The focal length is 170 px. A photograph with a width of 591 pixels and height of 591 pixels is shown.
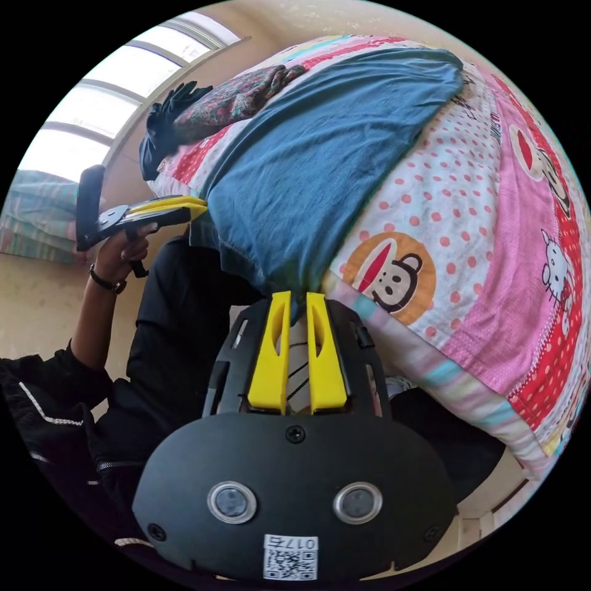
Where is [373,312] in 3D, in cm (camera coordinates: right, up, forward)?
(6.2, -0.9, 12.9)

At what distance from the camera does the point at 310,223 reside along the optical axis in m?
0.145

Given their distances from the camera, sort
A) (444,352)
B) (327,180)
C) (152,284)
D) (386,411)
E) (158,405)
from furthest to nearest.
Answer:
(152,284) > (158,405) > (327,180) > (444,352) > (386,411)

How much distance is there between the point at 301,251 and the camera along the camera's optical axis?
15.2 centimetres

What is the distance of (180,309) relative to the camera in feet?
0.815

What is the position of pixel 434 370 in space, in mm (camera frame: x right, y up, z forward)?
(117, -59, 110)

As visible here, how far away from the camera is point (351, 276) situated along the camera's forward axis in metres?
0.131

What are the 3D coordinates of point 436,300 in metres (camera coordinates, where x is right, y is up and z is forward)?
(0.102, 0.000, 0.100)

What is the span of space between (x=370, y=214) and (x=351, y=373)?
11.8 cm

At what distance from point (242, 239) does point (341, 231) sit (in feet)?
0.403

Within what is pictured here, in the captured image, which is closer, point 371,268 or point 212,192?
point 371,268

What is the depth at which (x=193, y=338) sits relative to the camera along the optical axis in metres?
0.254

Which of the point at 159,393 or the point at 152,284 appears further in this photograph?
the point at 152,284

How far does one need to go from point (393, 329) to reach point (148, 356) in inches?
13.75

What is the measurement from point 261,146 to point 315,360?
0.261 meters

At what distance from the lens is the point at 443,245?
0.311 ft

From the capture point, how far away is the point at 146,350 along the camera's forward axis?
22.4cm

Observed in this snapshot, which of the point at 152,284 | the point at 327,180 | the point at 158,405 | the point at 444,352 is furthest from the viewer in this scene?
the point at 152,284

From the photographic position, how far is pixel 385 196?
0.376 feet

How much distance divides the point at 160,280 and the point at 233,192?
0.661 feet

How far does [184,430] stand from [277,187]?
0.672ft

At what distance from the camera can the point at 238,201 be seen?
7.54 inches

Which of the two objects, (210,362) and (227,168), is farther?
(210,362)
